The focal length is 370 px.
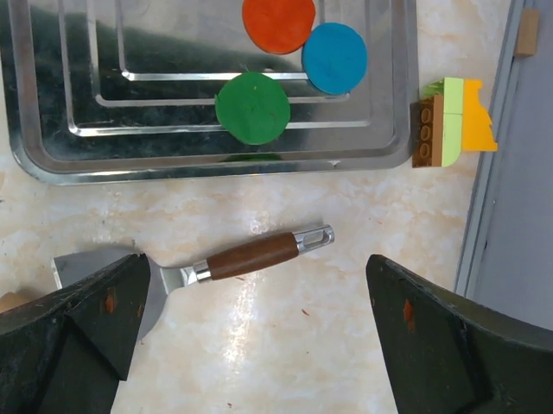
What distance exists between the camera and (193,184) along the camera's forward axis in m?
0.32

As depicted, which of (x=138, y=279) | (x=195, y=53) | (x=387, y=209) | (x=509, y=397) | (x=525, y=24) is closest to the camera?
(x=509, y=397)

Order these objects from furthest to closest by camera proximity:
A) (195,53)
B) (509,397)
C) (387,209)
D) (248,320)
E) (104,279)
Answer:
(387,209)
(248,320)
(195,53)
(104,279)
(509,397)

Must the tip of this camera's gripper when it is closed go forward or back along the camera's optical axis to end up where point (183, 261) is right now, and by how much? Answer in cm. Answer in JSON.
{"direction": "forward", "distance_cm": 17.6}

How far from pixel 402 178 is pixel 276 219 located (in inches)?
5.13

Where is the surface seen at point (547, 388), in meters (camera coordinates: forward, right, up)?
(0.056, 0.040, -0.027)

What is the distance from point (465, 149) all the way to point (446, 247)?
10.0 cm

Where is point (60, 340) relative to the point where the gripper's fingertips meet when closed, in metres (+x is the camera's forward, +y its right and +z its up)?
(-0.066, -0.041, -0.009)

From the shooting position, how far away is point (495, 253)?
41.0cm

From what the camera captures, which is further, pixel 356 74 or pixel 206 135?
pixel 356 74

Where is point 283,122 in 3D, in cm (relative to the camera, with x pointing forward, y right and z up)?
(33.2, 0.6, 7.5)

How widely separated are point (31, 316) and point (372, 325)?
1.102 feet

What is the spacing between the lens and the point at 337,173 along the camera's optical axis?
35.1cm

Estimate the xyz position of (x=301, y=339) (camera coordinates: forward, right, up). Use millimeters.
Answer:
(352, 24, -125)

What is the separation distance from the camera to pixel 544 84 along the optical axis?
386mm

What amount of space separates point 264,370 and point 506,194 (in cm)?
31.5

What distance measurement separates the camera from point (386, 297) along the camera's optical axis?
4.94 inches

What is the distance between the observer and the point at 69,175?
29.3 cm

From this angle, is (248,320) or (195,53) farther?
(248,320)

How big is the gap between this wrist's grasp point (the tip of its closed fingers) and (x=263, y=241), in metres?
0.17

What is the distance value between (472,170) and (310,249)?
0.19 m

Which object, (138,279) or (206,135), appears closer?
(138,279)

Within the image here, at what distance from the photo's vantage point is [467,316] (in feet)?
0.28

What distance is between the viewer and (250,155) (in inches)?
13.03

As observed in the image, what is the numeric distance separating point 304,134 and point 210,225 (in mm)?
118

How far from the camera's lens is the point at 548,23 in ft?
1.29

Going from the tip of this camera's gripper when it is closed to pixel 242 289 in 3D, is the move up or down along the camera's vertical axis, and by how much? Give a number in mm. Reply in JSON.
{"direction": "down", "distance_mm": 53}
